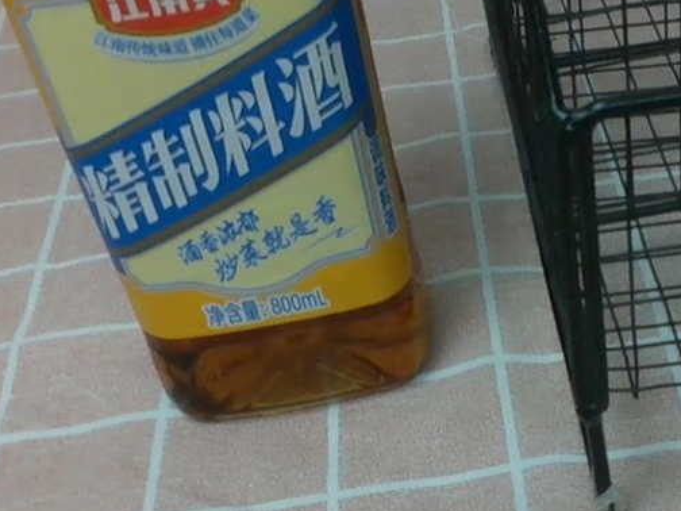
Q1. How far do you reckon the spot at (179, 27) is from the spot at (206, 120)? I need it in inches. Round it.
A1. I'd say 1 inch.

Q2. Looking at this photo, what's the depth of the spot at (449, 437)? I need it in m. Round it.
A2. 0.37 meters or so.

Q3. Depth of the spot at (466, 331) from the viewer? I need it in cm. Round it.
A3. 41 centimeters or so.

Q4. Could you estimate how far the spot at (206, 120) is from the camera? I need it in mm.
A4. Maybe 330 millimeters.

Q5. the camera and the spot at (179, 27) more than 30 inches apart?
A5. nope

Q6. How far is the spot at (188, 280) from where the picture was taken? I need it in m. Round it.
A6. 0.36 meters or so.

